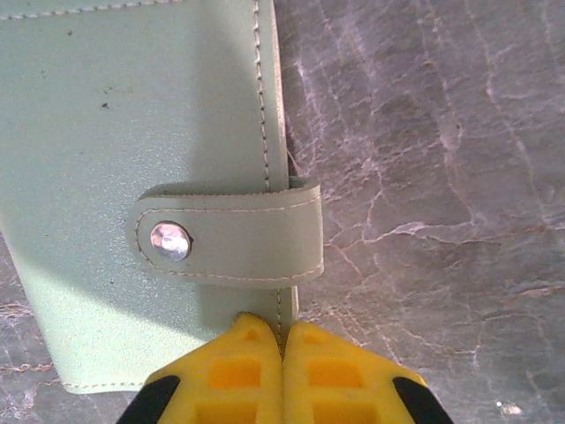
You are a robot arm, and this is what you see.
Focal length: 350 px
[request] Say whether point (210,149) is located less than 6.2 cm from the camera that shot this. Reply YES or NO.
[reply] NO
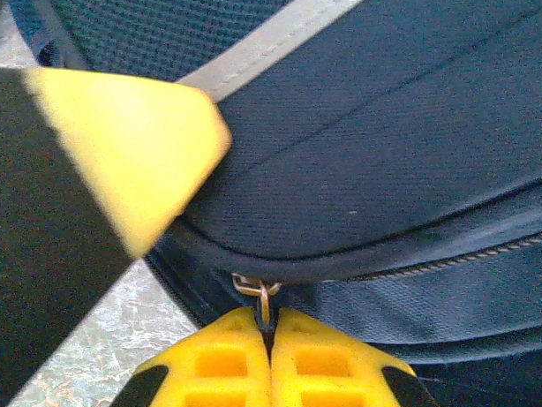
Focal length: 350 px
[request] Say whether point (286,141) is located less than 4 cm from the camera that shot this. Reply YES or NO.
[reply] NO
